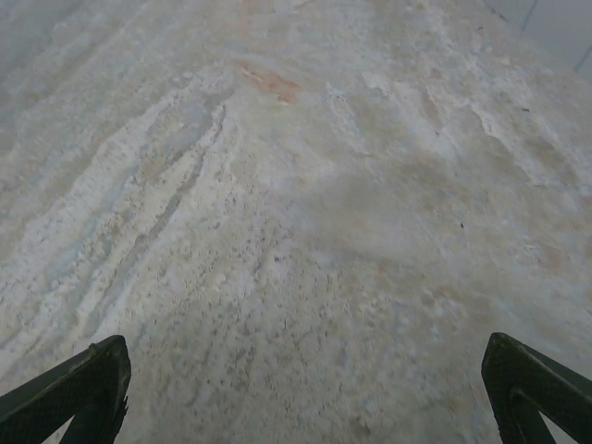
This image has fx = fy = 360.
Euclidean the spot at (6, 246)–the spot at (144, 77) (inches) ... 4.9
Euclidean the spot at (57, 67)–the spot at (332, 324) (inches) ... 9.2
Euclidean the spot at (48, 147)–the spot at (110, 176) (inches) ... 1.7
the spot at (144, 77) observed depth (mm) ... 218
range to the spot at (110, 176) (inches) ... 6.6
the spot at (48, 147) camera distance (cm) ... 18.1
